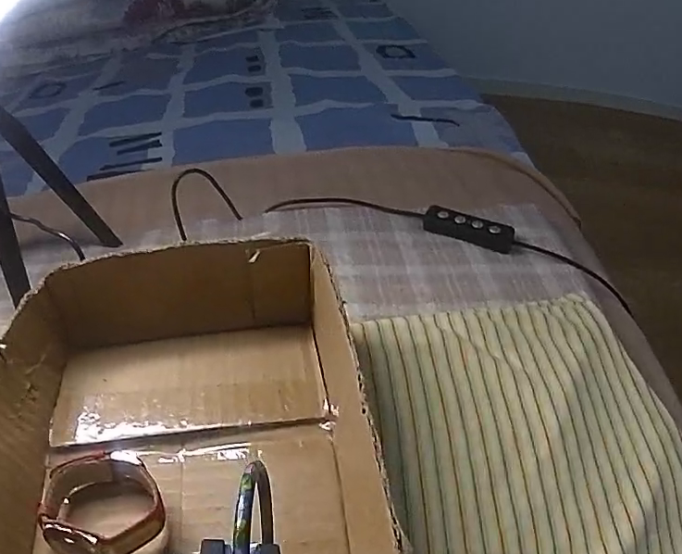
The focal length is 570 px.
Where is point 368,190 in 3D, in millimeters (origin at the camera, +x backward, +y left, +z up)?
(-489, -25, 75)

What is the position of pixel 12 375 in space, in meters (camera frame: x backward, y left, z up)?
(-0.259, 0.171, -0.046)

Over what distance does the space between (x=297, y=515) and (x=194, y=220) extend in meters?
0.281

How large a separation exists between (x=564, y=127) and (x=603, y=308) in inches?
51.88

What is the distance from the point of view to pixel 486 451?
275mm

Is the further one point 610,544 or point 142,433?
point 142,433

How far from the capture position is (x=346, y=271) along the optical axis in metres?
0.399

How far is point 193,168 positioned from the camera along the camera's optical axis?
1.732 feet

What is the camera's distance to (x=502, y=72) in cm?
164.8

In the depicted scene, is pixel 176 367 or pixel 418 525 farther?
pixel 176 367

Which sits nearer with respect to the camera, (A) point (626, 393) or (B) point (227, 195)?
(A) point (626, 393)

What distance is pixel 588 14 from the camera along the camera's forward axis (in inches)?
60.01

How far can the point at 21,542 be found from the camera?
0.217 m

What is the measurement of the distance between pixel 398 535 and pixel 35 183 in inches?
22.34

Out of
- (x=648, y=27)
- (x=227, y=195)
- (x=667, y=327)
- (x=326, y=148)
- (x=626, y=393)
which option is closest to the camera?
(x=626, y=393)

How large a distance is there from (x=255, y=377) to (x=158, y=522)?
104 millimetres

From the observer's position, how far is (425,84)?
78.2cm

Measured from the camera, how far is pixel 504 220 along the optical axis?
44.6 centimetres

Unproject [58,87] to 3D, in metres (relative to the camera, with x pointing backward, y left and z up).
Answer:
(-0.863, 0.459, 0.351)

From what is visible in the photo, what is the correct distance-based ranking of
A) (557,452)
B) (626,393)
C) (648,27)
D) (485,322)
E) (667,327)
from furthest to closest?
(648,27) → (667,327) → (485,322) → (626,393) → (557,452)

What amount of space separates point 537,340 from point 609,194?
1069mm

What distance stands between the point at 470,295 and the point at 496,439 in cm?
12.0

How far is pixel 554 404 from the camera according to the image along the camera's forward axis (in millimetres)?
298
